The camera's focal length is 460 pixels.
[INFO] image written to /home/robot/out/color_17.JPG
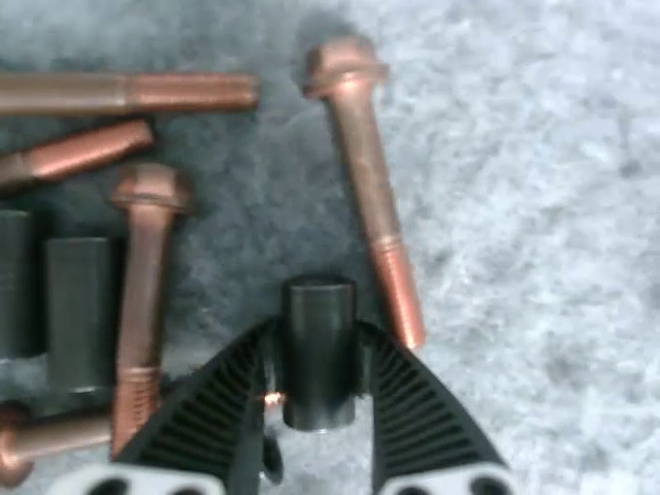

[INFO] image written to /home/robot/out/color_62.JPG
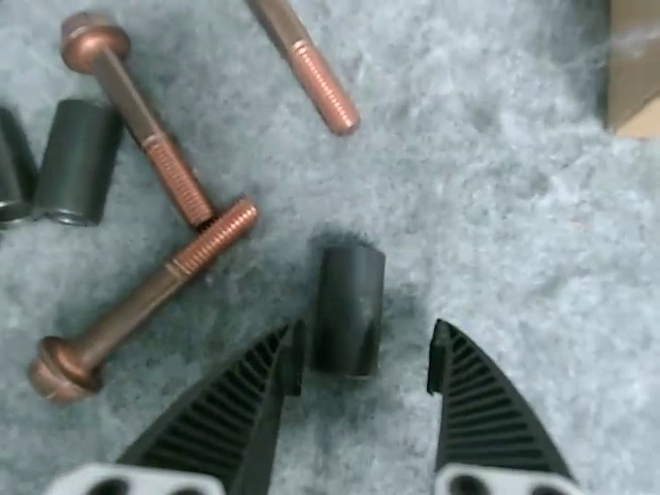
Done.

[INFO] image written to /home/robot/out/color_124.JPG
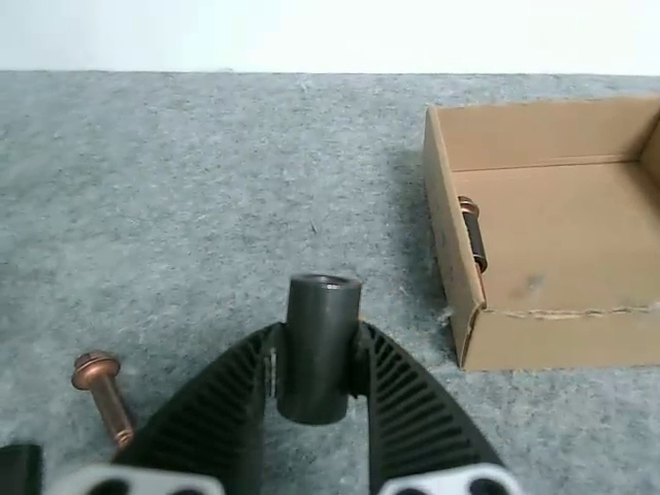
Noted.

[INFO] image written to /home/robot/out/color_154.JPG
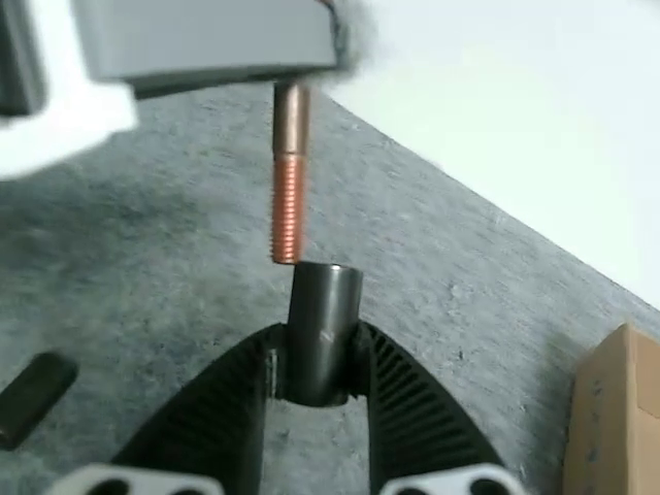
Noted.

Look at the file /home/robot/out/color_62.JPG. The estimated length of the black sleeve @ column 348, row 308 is 0.040 metres.
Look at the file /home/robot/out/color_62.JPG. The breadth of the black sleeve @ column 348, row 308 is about 0.019 metres.
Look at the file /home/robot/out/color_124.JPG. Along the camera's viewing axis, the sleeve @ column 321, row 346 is 0.114 metres out.
